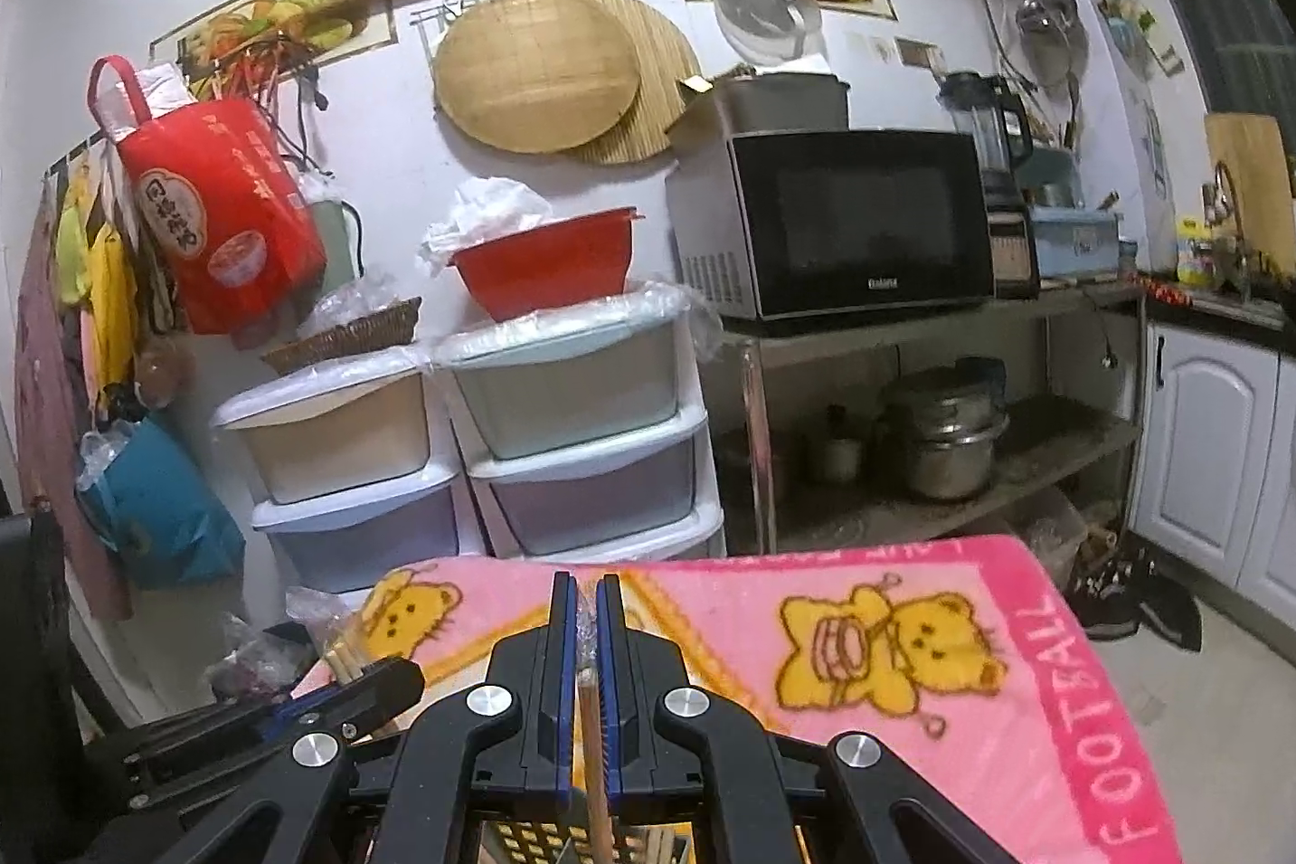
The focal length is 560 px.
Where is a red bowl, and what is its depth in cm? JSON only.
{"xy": [567, 261], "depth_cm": 69.9}
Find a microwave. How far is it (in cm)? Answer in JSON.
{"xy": [793, 224], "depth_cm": 65.4}
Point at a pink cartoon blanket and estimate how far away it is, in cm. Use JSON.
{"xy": [949, 650], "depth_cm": 38.7}
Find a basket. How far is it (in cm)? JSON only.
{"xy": [391, 327], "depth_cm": 73.9}
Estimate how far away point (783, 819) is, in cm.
5.5
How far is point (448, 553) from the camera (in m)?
0.821
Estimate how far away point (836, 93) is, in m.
0.619
